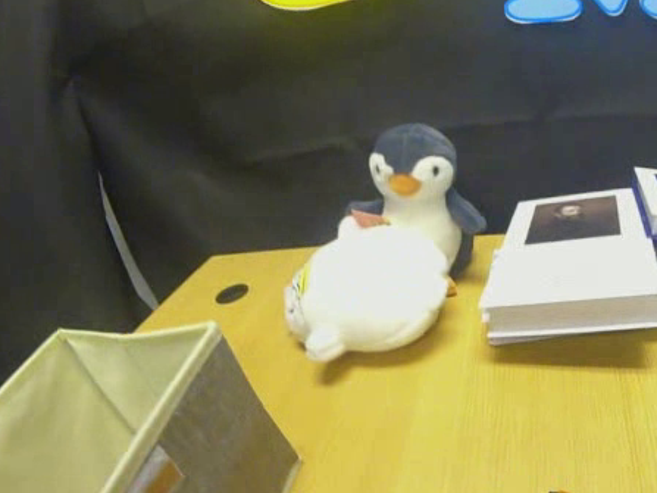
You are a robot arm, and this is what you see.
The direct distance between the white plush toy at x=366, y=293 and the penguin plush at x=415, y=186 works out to 15.9 cm.
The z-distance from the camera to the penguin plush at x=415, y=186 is 53.0 cm.
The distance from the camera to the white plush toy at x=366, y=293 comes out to 46.0 cm.
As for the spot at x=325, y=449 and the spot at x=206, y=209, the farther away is the spot at x=206, y=209.
